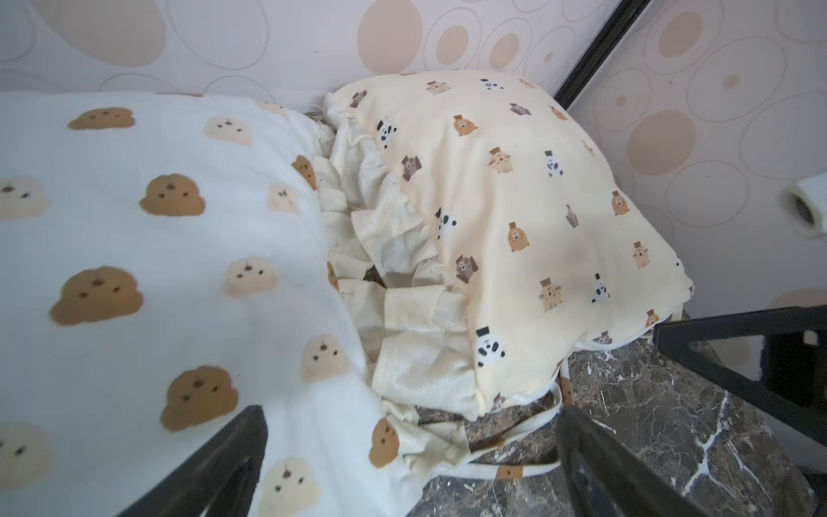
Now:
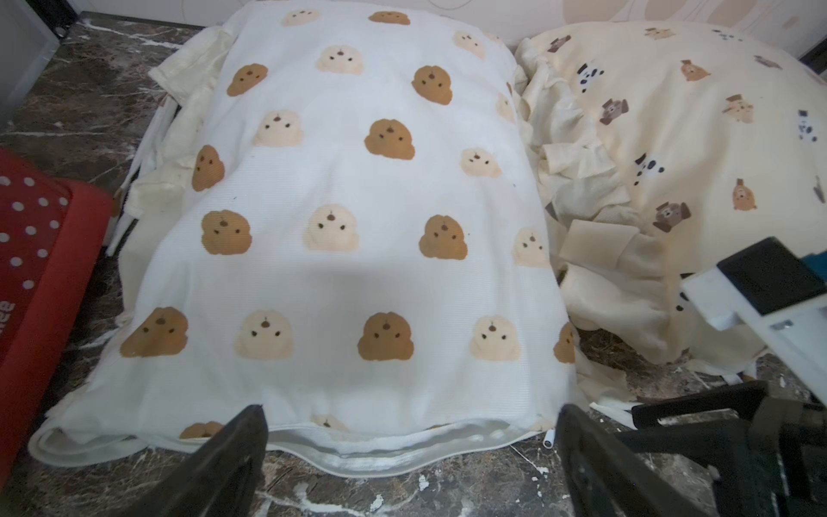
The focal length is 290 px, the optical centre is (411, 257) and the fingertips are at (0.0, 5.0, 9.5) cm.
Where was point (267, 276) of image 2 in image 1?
out of view
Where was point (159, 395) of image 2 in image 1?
out of view
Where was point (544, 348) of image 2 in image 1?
[357, 460]
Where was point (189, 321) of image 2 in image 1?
out of view
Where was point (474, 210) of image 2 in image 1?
[246, 339]
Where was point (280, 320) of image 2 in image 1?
out of view
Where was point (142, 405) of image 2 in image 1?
out of view
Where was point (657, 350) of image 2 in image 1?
[469, 410]
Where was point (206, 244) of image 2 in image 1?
out of view
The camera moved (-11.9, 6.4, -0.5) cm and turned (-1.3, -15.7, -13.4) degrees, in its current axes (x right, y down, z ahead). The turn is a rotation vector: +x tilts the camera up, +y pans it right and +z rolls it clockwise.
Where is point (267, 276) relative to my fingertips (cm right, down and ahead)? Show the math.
Same point in image 1: out of view, so can't triangulate
Depth by eye ~ 21.3 cm
Right of the camera = (x - centre x) * depth / focal length = (267 - 411) * 21.3 / 290 = -10.6 cm
Down from the camera = (y - centre y) * depth / focal length = (276 - 257) * 21.3 / 290 = 1.4 cm
Offset = (right, down, depth) - fingertips = (-10.6, 1.4, 21.3) - (0.0, 5.0, 9.5) = (-10.6, -3.6, 11.8) cm
Would the fingertips close on that exact spot? no
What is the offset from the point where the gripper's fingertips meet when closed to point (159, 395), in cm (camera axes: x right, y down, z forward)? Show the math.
Same point in image 1: out of view, so can't triangulate
Depth by eye ~ 19.3 cm
Right of the camera ~ -16.8 cm
Down from the camera ~ 8.7 cm
Offset = (right, down, depth) - fingertips = (-16.8, 8.7, 19.3) - (0.0, 5.0, 9.5) = (-16.8, 3.7, 9.8) cm
Would the fingertips close on that exact spot? no
